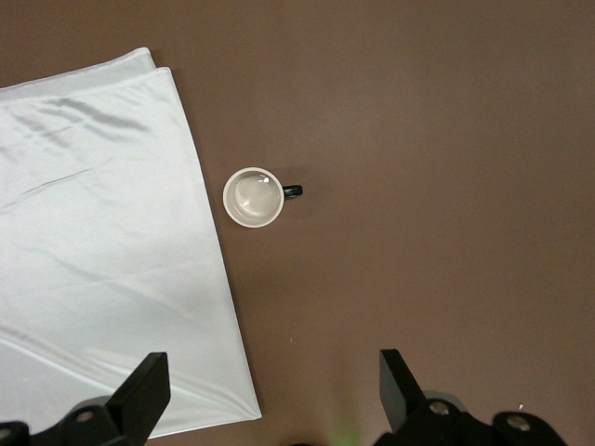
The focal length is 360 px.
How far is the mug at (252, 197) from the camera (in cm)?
63.5
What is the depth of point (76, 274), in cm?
66.4
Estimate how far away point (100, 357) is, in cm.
69.3
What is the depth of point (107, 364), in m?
0.696
